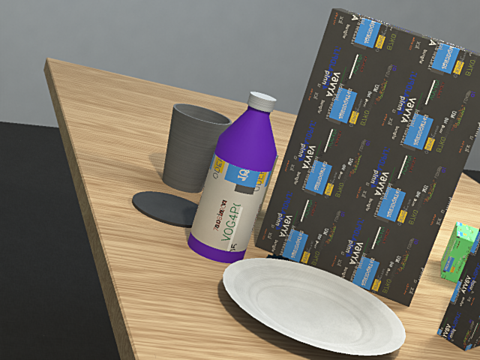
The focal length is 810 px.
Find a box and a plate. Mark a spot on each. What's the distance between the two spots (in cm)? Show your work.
Box: pixel (374, 154), depth ≈ 93.0 cm
Plate: pixel (313, 306), depth ≈ 86.6 cm
Offset across the image ≈ 18.0 cm
Depth offset = 93.0 - 86.6 = 6.4 cm
Total distance = √(offset across the image² + depth offset²) = √(18.0² + 6.4²) = 19.1 cm
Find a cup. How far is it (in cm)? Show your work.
Location: (191, 146)
Edge pixels: (183, 191), (204, 108)
Size in the image = √((204 - 183)² + (191 - 108)²) = 86 px
Physical size ≈ 12.6 cm
Distance from the camera = focal length · physical size / size in the image = 810 · 12.6 / 86 = 118.7 cm
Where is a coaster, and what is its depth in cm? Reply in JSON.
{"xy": [166, 208], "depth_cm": 101.8}
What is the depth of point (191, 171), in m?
1.10
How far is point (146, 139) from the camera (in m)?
1.30
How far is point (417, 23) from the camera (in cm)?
435.4
